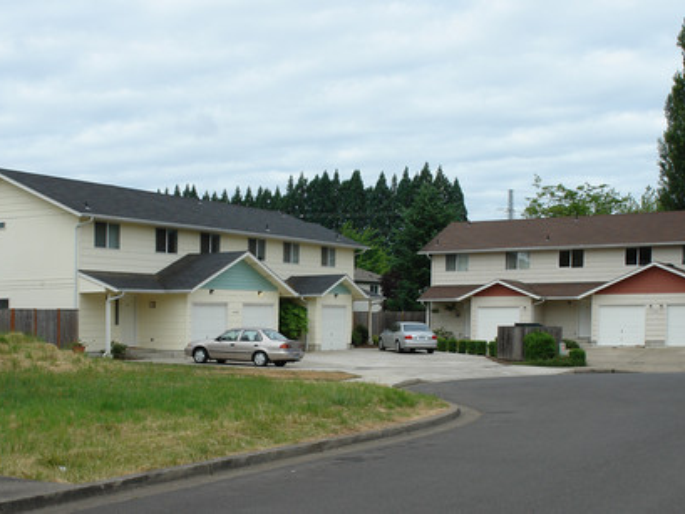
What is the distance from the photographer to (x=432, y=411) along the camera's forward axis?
17159 mm

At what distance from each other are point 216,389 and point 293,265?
2834 cm

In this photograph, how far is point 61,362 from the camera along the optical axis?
25.0 meters

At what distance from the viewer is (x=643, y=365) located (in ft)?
114

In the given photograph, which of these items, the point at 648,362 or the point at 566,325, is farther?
the point at 566,325

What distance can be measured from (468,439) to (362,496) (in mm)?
5003

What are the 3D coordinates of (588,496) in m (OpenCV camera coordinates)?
(2.43, 2.36, 9.00)

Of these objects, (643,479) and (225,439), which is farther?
(225,439)

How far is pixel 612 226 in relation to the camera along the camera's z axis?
165 ft

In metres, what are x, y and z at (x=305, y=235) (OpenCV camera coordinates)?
(-1.92, -1.13, 47.36)

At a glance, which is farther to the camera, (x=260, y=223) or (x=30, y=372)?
(x=260, y=223)

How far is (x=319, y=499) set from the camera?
8990mm

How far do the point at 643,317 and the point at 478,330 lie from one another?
8841 millimetres

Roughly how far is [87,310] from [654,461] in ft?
89.8

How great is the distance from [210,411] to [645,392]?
38.7 ft

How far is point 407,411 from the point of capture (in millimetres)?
16638

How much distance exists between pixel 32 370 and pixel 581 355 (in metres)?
20.3

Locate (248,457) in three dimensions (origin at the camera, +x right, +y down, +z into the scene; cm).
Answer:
(-117, 250, 1130)

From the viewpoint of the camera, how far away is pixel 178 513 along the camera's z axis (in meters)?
8.35

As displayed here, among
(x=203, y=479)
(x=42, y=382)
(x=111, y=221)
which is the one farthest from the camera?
(x=111, y=221)

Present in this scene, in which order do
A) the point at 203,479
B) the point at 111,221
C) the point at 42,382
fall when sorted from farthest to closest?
the point at 111,221
the point at 42,382
the point at 203,479

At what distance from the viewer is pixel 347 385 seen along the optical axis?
19065mm

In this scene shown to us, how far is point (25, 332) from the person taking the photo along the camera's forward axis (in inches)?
1250
